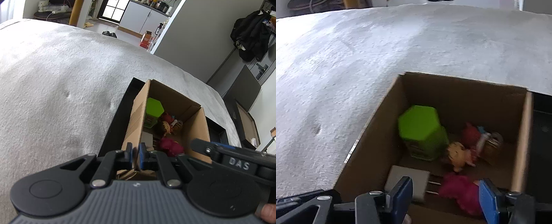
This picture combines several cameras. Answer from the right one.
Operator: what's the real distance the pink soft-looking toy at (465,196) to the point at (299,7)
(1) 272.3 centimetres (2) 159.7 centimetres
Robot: 2
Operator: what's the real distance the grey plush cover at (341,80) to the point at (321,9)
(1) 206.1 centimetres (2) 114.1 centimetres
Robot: 2
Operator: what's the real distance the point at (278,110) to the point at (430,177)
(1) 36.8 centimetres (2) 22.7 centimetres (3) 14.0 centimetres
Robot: 1
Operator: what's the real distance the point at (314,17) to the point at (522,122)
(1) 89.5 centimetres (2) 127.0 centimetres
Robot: 1
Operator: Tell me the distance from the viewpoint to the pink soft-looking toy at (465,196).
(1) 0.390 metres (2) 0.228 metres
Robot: 2
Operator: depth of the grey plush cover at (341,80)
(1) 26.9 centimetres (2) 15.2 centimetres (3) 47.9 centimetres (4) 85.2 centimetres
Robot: 3
